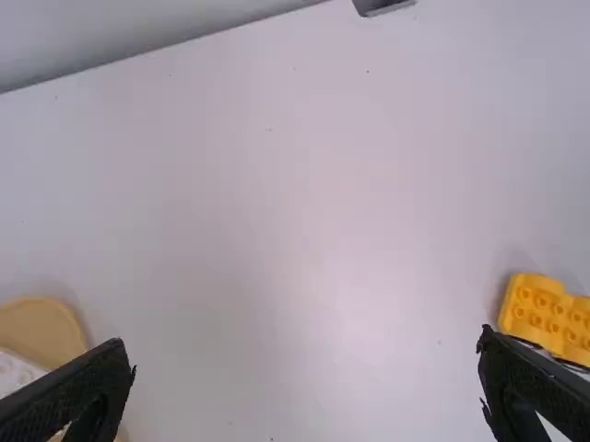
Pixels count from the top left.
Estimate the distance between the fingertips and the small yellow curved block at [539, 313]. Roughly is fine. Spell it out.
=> twenty-eight centimetres
